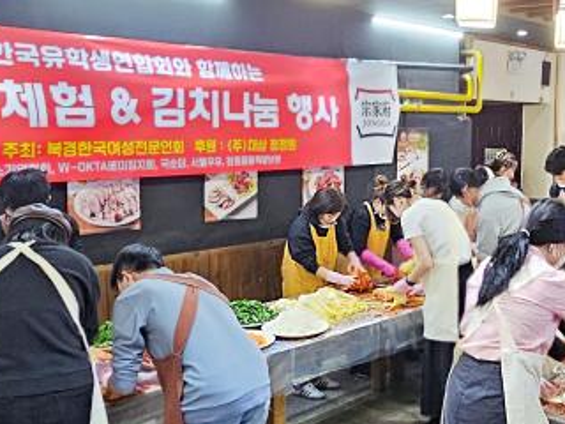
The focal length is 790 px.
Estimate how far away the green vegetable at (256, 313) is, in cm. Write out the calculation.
Endpoints: (234, 312), (277, 312)
Real span ≈ 25.8 cm
Span in the image = 277 - 234 = 43 px
Distance from the camera = focal length · real span / span in the image = 790 · 25.8 / 43 = 474.0 cm
